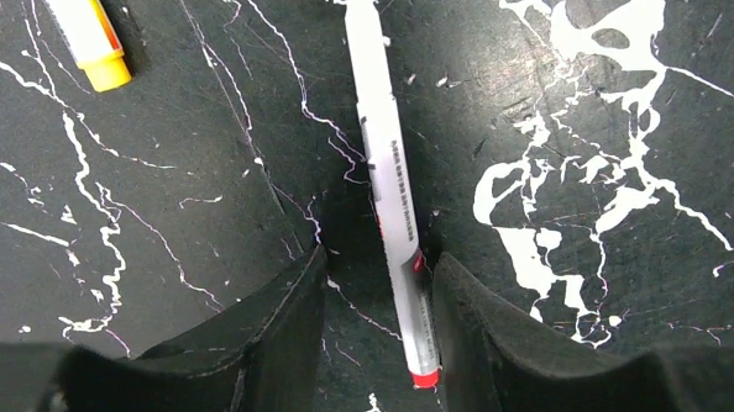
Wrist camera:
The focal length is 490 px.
Subtracting the camera distance of the red cap located at x=424, y=381 from that of the yellow cap located at x=109, y=73, is the result positive or negative? Return JSON.
Answer: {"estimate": "negative"}
After turning the picture upside down, would the red cap located at x=424, y=381 end up nearer the bottom edge than the yellow cap located at x=109, y=73? Return JSON.
Answer: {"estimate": "no"}
If the robot pushed the yellow cap located at x=109, y=73 sideways toward the red cap located at x=424, y=381, would it push to the left or right, as seen by the camera? Return JSON.
Answer: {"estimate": "right"}
To push the yellow cap located at x=109, y=73 closer to the red cap located at x=424, y=381, which way in the camera image should the gripper shove it, right or left? Return JSON.
Answer: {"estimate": "right"}
Zoomed in at the top of this image and scrolling down, which of the white pen located at x=377, y=110 or the red cap located at x=424, y=381 comes into view first? Return JSON.
Answer: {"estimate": "the white pen"}
